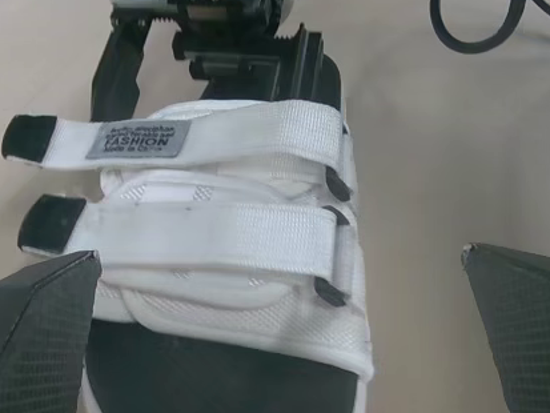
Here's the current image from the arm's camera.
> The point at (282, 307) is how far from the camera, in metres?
about 0.153 metres
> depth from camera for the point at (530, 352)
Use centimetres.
about 8.1 centimetres
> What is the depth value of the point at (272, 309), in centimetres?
about 15.3 centimetres
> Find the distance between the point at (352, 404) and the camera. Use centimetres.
about 14.4 centimetres
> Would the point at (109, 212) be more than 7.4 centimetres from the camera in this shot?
yep
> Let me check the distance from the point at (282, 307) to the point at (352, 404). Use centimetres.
about 3.3 centimetres
